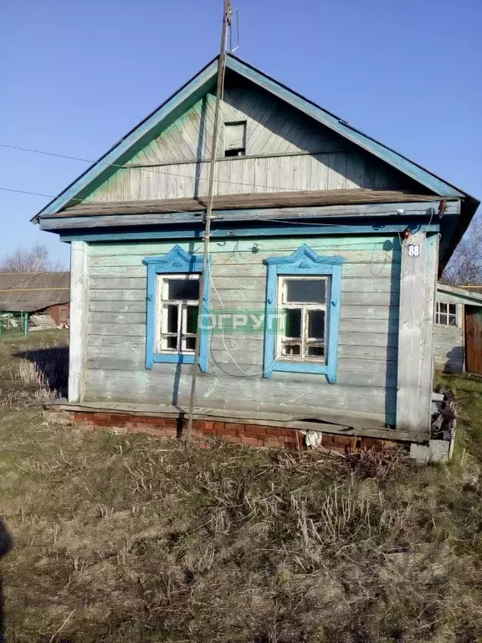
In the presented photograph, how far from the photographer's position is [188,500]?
5230mm

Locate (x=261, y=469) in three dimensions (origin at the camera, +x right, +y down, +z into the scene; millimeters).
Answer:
(237, 1706, 5879)

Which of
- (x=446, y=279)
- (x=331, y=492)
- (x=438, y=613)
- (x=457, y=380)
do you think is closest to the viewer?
(x=438, y=613)

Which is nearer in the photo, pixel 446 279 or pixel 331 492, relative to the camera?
pixel 331 492

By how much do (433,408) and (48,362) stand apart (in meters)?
11.1

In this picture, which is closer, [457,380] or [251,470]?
[251,470]

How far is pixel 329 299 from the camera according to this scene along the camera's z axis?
654cm

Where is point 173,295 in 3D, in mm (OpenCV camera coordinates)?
(-981, -372, 7410)

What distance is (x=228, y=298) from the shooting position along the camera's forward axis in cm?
695

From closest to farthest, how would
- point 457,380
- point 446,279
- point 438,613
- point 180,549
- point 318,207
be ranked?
point 438,613, point 180,549, point 318,207, point 457,380, point 446,279

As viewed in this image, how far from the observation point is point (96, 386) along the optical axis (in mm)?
7559

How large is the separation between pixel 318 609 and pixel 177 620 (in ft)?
3.15

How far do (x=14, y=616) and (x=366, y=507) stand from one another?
3089mm

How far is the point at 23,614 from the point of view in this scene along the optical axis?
138 inches

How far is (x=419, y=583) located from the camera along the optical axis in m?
3.78

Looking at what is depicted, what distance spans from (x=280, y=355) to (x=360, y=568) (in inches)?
125

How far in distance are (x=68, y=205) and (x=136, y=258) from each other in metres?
1.44

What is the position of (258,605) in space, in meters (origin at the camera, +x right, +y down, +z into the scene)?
(0.13, 2.00, 3.58)

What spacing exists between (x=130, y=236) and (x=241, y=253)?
166 centimetres

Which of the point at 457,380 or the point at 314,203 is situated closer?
the point at 314,203

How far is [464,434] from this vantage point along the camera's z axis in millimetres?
8000

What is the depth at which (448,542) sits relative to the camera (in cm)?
437

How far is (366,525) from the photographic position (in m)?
4.58
